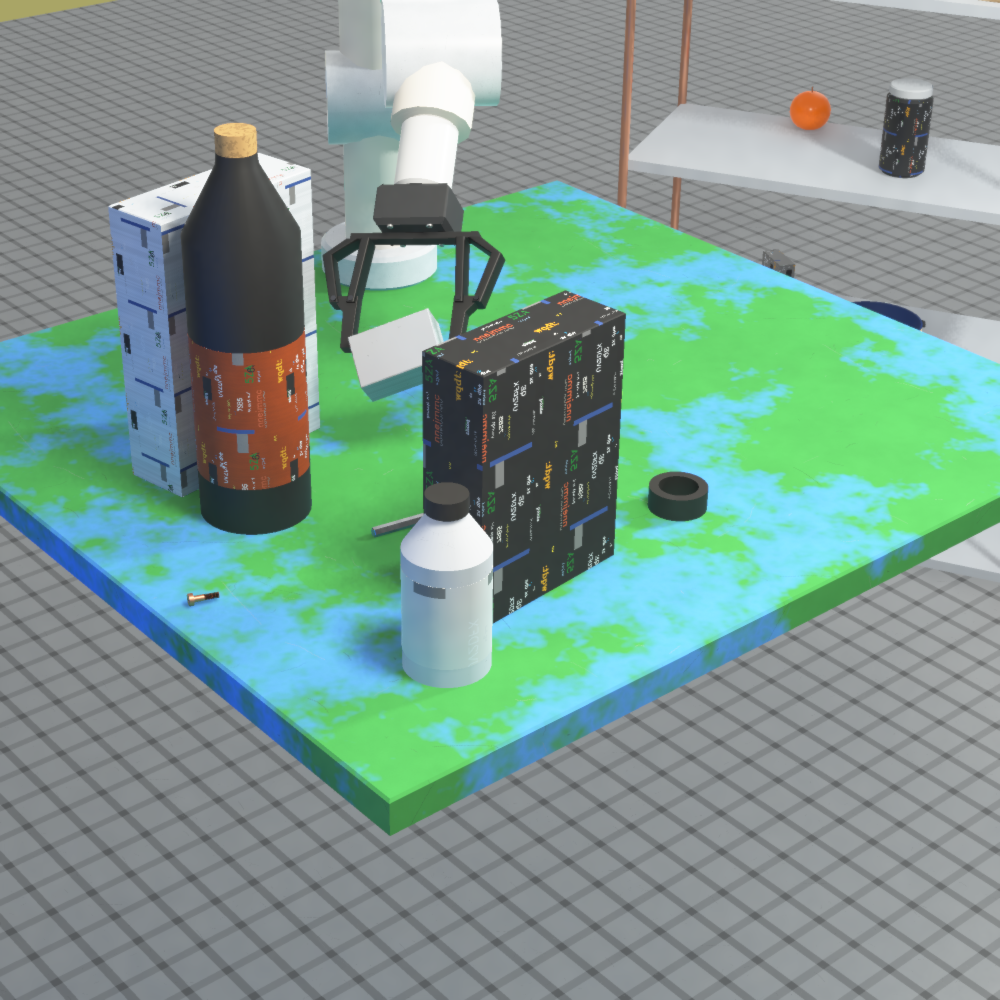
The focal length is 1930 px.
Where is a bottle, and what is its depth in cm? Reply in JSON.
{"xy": [247, 345], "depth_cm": 141.4}
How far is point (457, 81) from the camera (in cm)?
159.8
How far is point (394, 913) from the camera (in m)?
2.496
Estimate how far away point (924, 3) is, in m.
2.831
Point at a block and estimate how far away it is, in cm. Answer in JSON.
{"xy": [394, 354], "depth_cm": 153.7}
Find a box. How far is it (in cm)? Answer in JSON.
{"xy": [531, 438], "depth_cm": 134.3}
